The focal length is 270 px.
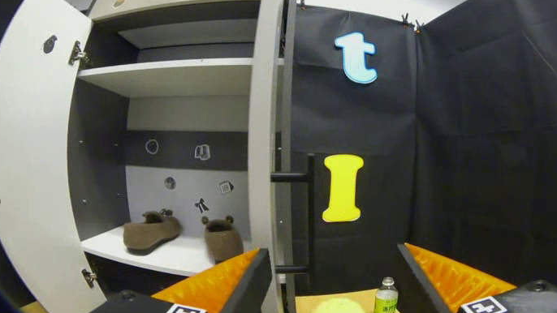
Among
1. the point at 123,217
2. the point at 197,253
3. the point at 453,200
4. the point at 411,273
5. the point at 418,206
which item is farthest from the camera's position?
the point at 418,206

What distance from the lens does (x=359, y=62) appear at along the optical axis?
1.024 m

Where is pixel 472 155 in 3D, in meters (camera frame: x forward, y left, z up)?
(0.731, -0.681, -0.011)

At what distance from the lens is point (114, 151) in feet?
2.179

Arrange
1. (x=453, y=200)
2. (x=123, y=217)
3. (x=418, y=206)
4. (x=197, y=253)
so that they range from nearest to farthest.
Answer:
(x=197, y=253) → (x=123, y=217) → (x=453, y=200) → (x=418, y=206)

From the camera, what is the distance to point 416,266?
0.342 ft

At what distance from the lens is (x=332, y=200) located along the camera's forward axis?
3.418 ft

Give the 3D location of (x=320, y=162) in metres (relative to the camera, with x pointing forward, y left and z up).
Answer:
(1.040, -0.169, -0.029)

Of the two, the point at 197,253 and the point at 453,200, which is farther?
the point at 453,200

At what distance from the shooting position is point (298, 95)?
1.034 m

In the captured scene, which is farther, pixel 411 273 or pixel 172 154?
pixel 172 154

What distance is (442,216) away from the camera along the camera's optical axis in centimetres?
86.2

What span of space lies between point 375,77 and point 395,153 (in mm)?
395

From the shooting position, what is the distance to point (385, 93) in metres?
1.024

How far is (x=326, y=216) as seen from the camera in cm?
104.4

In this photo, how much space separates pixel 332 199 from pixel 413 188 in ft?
1.221

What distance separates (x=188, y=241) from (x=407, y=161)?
924mm

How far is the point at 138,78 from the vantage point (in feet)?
1.739

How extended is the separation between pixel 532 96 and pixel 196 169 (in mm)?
1035

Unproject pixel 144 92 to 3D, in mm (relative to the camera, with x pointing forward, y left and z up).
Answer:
(662, 399, 195)

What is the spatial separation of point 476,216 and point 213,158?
0.895 meters

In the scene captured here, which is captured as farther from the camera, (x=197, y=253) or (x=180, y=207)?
(x=180, y=207)

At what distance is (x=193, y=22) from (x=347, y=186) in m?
0.883
